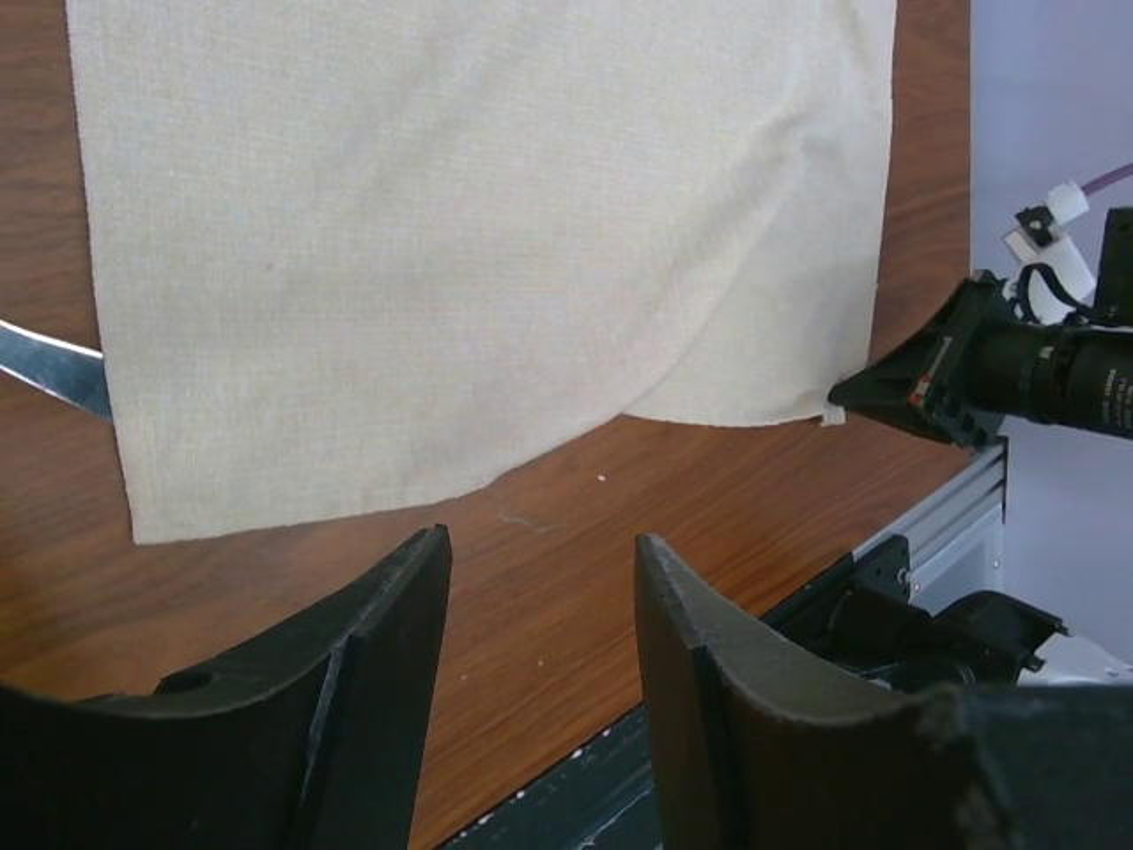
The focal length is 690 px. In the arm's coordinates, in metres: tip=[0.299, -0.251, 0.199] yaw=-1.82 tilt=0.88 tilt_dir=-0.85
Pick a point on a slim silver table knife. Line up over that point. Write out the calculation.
Slim silver table knife: at (57, 367)
Spot straight below the gripper: (309, 433)
Gap right in the image ~ -0.085 m
Gap up in the image ~ 0.031 m
Image right, in the arm's axes = (cos(yaw), sin(yaw)) = (cos(-1.82), sin(-1.82)) = (-0.247, -0.969)
Image up, in the arm's axes = (-sin(yaw), cos(yaw)) = (0.969, -0.247)
Move = gap right * image right + gap up * image up = -0.085 * (-0.247, -0.969) + 0.031 * (0.969, -0.247) = (0.051, 0.075) m
New position = tip + move = (0.299, -0.251) + (0.051, 0.075) = (0.350, -0.176) m
Length of the move = sqrt(0.051**2 + 0.075**2) = 0.091 m
Lined up to begin with (within 0.02 m)? 0.091 >= 0.02, so no
